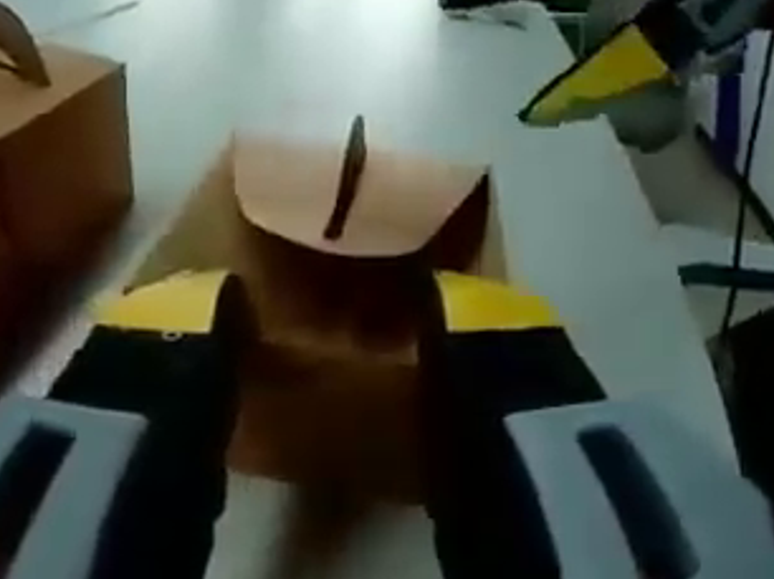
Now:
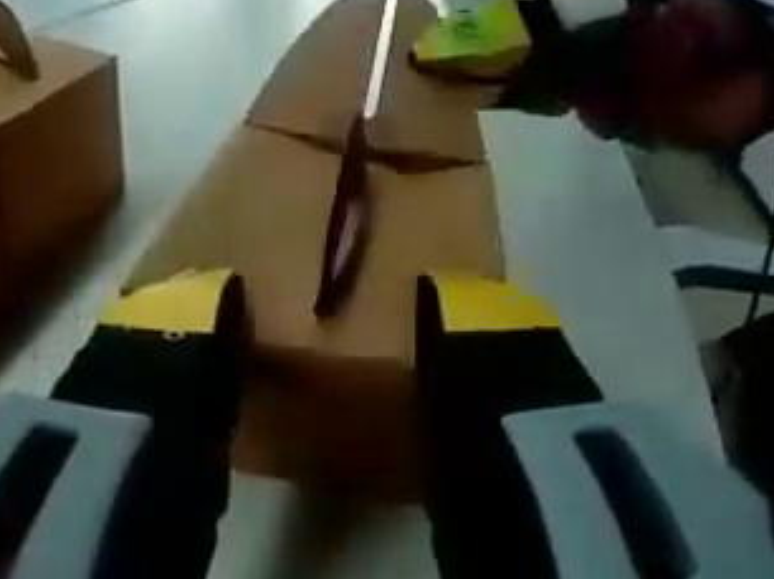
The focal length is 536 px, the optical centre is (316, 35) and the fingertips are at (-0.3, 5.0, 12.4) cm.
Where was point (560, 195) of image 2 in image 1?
[565, 199]
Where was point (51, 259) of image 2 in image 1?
[61, 267]
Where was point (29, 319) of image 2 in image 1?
[40, 329]
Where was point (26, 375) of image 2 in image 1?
[30, 380]
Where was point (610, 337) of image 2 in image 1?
[614, 336]
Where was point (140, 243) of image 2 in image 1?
[144, 250]
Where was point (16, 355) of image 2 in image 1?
[28, 365]
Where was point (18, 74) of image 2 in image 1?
[28, 81]
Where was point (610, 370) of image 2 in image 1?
[614, 369]
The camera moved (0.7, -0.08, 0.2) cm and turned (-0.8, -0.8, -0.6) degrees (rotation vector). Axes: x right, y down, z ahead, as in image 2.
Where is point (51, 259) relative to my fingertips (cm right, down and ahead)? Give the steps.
Same point in image 1: (61, 267)
Lens distortion: too large to triangulate
Estimated depth ≈ 21.1 cm
Right of the camera ≈ -12.3 cm
Down from the camera ≈ 10.4 cm
Offset = (right, down, depth) − fingertips = (-12.3, 10.4, 21.1) − (-0.3, 5.0, 12.4) = (-12.0, 5.4, 8.7) cm
If I closed now, would that point be between the fingertips? no
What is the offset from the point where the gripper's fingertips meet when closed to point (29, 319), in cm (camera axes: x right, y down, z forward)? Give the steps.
Same point in image 1: (40, 329)
Lens distortion: too large to triangulate
Estimated depth ≈ 17.7 cm
Right of the camera ≈ -12.0 cm
Down from the camera ≈ 11.9 cm
Offset = (right, down, depth) − fingertips = (-12.0, 11.9, 17.7) − (-0.3, 5.0, 12.4) = (-11.7, 6.9, 5.3) cm
If I closed now, would that point be between the fingertips? no
